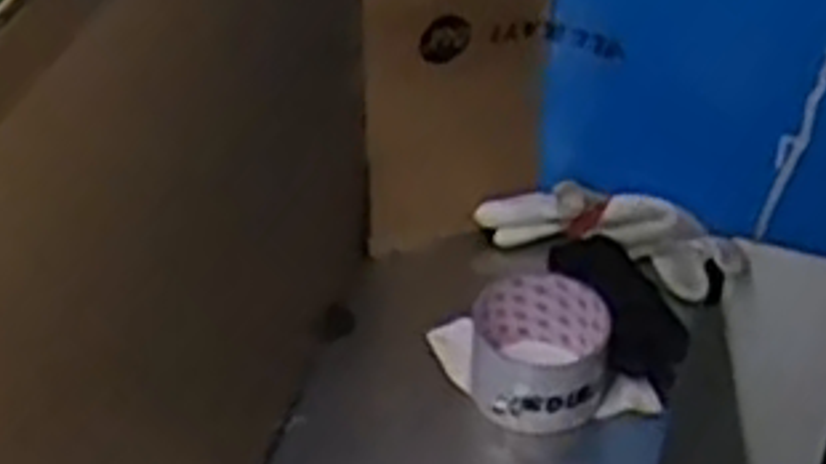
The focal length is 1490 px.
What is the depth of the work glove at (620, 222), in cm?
98.6
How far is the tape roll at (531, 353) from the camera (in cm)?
90.0
